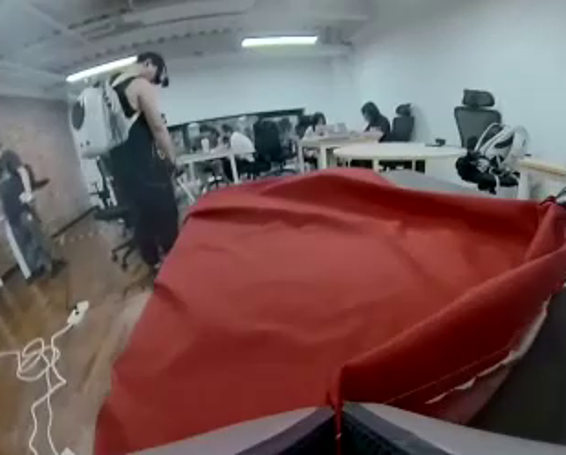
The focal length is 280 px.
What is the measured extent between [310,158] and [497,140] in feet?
10.312

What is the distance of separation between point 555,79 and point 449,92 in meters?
1.356

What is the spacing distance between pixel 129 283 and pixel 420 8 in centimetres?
443.7

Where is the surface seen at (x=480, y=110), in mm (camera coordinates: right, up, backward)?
(1759, 1149, -2073)

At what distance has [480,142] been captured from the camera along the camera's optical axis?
1975mm

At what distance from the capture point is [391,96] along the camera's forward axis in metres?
3.950

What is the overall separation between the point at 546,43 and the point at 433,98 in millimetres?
1635

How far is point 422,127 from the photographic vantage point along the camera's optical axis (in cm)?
339.9

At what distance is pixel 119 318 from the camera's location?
5.963ft

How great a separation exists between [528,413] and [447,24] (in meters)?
3.787

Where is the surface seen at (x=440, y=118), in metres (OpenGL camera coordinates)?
(1.888, 1.424, -2.999)

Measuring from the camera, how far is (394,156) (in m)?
1.530

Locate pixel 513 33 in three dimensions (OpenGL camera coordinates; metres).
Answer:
(1.946, 1.868, -1.716)

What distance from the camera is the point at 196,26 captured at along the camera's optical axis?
14.093 feet

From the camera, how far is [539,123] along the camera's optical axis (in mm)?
1716

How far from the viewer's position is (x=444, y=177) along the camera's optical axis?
3186mm

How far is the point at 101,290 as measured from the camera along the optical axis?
221.3cm

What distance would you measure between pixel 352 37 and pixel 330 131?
96.08 inches
